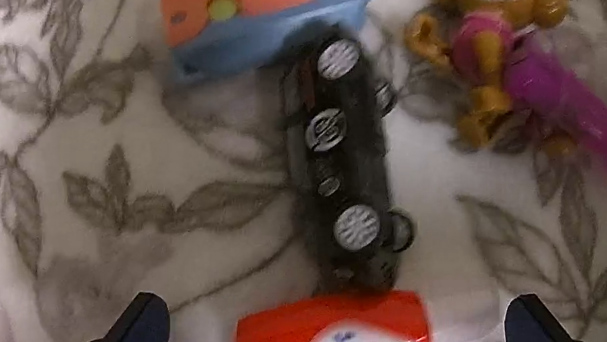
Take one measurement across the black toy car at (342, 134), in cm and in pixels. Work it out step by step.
True span ≈ 6.7 cm
Opposite edges: (329, 31), (363, 288)
Span in pixels = √((363 − 329)² + (288 − 31)²) = 259 px
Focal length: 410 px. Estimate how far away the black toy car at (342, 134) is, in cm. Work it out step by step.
Depth = focal length × true span / span in pixels = 410 × 6.7 / 259 = 10.6 cm
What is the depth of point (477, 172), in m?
0.129
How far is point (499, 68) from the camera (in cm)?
10.7
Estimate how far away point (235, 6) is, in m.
0.119
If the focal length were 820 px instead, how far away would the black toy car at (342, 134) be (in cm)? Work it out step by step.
Depth = focal length × true span / span in pixels = 820 × 6.7 / 259 = 21.2 cm
